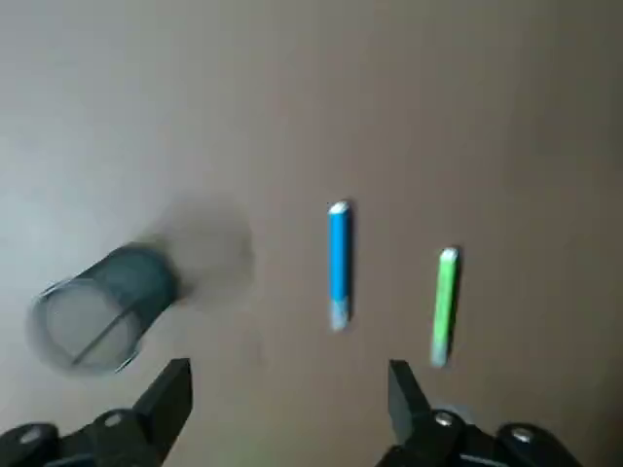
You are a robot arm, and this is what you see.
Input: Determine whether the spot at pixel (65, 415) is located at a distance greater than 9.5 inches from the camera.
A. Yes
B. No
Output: A
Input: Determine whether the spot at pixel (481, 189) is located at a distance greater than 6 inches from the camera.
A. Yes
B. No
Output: A
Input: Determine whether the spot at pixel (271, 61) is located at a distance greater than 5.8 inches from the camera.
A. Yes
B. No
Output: A
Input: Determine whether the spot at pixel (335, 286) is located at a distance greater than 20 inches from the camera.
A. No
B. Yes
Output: A
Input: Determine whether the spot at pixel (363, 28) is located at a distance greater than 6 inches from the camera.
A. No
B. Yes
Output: B
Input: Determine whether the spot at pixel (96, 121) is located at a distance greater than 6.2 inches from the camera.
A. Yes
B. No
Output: A
